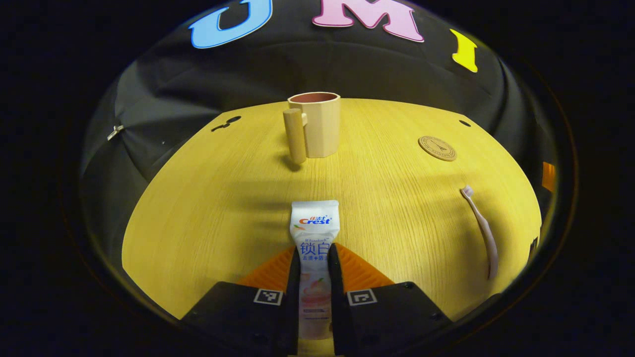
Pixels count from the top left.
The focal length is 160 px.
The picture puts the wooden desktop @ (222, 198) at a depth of 20.4 cm.
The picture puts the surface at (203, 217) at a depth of 18.0 cm.
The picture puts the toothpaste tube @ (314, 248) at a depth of 13.0 cm.
